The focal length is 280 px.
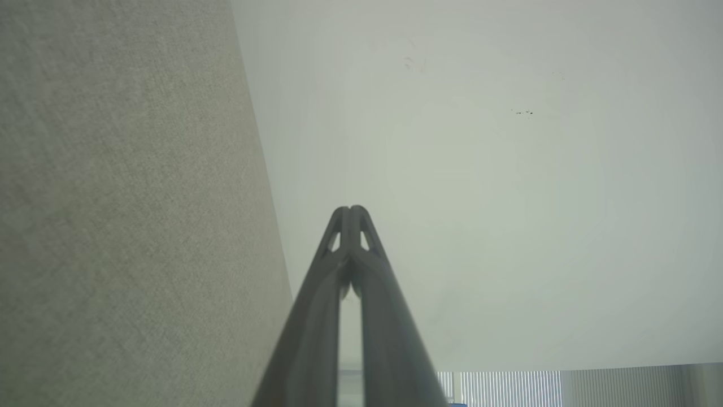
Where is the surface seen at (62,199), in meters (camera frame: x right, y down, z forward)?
(-0.142, 0.003, 0.126)

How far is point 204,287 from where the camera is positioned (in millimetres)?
240

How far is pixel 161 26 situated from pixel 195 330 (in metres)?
0.24

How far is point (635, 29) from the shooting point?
1.506ft

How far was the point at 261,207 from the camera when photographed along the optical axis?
1.227ft

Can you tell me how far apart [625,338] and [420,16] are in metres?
1.07

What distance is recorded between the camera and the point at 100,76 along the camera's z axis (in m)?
0.14

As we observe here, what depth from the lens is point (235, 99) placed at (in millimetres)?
300

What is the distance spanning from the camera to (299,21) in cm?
48.1

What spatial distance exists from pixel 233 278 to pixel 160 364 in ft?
0.35

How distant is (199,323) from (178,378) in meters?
0.04

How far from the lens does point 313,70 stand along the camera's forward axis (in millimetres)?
527

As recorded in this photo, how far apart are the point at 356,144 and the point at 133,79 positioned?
0.47m

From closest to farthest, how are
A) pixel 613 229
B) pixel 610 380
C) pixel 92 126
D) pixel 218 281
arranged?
pixel 92 126, pixel 218 281, pixel 613 229, pixel 610 380

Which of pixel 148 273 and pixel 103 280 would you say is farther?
pixel 148 273

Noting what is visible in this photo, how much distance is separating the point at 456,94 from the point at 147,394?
0.60m

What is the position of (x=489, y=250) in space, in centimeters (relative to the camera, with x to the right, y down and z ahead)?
(32.5, 14.3, 68.3)

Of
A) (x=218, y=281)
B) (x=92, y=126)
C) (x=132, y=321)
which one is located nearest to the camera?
(x=92, y=126)

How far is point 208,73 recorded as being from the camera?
0.25m

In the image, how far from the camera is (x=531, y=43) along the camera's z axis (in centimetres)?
49.1

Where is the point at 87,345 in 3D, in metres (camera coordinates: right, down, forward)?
(-0.145, 0.081, 0.138)

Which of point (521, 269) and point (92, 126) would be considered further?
point (521, 269)

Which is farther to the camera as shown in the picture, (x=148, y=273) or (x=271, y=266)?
(x=271, y=266)
